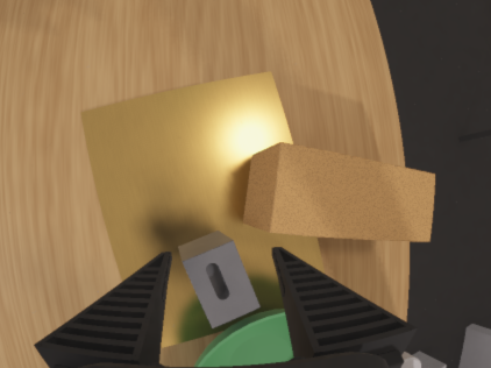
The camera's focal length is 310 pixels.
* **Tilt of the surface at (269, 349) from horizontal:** 0°
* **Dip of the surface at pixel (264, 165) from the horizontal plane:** 90°
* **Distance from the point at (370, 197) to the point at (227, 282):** 15 cm
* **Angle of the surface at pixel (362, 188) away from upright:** 90°
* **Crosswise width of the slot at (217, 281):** 1 cm
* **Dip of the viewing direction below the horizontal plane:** 75°
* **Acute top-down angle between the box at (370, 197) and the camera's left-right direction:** 8°
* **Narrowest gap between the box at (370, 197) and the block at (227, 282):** 3 cm
